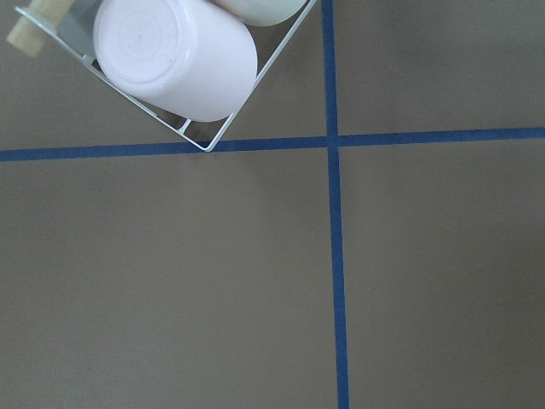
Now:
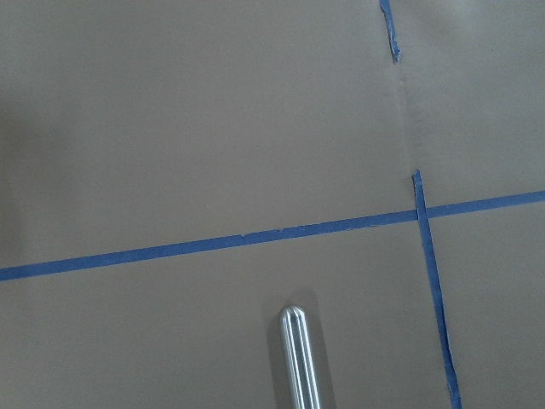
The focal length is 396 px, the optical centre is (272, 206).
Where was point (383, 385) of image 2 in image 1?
out of view
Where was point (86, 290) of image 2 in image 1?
[448, 161]
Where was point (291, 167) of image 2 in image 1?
out of view
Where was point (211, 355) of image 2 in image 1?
out of view
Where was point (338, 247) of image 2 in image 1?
out of view
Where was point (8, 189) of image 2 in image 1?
[385, 61]
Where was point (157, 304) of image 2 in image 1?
[510, 181]
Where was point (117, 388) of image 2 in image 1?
[469, 252]
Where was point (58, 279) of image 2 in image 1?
[424, 149]
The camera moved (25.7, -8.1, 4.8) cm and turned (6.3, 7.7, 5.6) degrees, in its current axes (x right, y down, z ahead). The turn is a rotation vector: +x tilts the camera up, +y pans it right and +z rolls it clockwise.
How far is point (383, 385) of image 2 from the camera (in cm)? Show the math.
Match in image 1: out of view, so can't triangulate
Depth ≈ 34.4 cm
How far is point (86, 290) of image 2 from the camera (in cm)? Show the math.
Match in image 1: (448, 161)
Lens distortion: small
With the camera's turn undone = (448, 161) rotated by (-6.3, -7.7, -5.6) degrees = (384, 192)
Shift in x = 384 − 86 = 298 px
Pixels from centre = 384 − 272 = 112 px
Depth = (focal length × move right − pixels from centre × move ahead) ÷ shift = (396 × 25.7 − 112 × 4.8) ÷ 298 = (10177.2 − 537.6) ÷ 298 = 9639.6 ÷ 298 = 32.3 cm
